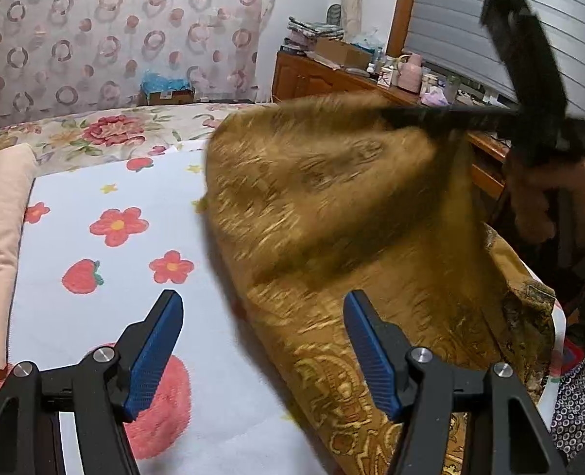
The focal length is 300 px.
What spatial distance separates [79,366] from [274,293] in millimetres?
127

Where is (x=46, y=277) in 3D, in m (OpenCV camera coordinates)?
(-0.194, 0.035, 0.179)

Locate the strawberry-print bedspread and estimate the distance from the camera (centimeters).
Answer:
(134,197), 27.6 centimeters

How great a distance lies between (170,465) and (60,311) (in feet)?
0.44

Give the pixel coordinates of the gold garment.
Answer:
(333, 206)

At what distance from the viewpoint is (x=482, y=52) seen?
1241 millimetres

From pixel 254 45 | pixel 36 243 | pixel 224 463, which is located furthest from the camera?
pixel 254 45

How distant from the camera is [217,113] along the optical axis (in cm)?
127.9

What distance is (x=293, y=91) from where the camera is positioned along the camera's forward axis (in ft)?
6.61

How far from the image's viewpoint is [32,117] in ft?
4.18

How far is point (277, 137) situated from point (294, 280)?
0.10 m

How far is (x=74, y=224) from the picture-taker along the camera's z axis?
0.748 ft

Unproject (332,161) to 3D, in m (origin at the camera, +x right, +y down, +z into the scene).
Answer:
(0.027, -0.050, 0.198)

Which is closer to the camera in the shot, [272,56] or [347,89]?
[347,89]

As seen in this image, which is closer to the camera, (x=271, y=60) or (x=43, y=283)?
(x=43, y=283)

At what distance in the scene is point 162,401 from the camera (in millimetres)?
144

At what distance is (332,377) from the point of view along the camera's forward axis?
14.4 cm

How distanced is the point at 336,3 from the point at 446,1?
95.4 cm

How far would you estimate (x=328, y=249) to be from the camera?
0.19 meters
